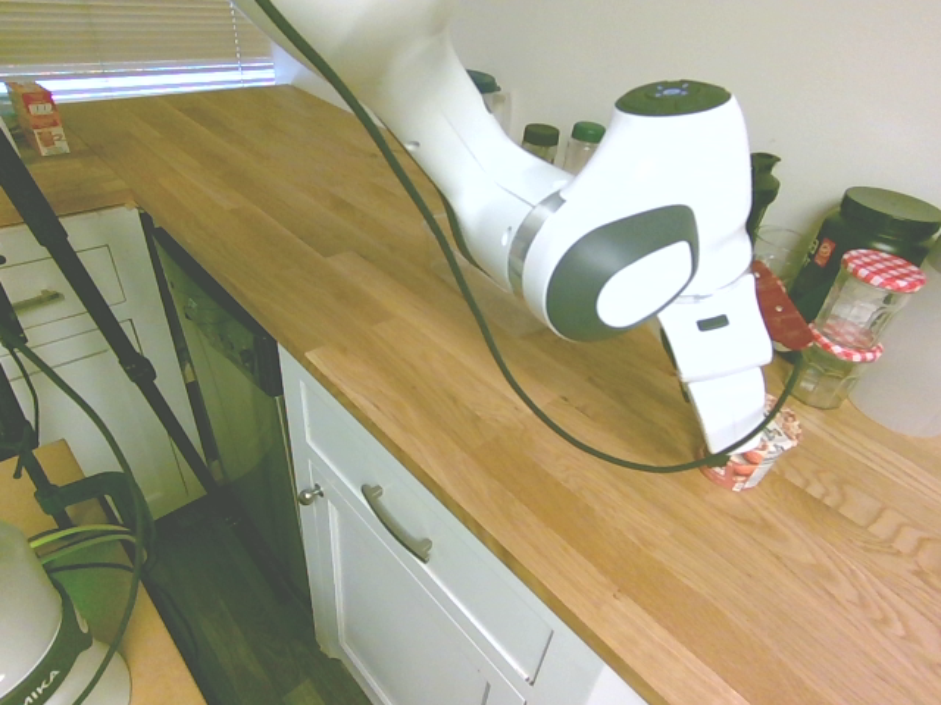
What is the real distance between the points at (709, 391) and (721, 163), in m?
0.15
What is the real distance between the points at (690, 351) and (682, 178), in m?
0.12
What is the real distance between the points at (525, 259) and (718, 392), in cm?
17.0
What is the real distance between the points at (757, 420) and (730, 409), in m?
0.02
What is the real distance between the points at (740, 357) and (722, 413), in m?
0.04
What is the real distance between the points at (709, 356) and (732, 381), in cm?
2.9
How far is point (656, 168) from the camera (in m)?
0.34
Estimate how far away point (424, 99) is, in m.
0.36
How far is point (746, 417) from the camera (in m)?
0.41
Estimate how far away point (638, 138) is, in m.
0.34
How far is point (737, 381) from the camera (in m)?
0.41
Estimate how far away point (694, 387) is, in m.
0.41
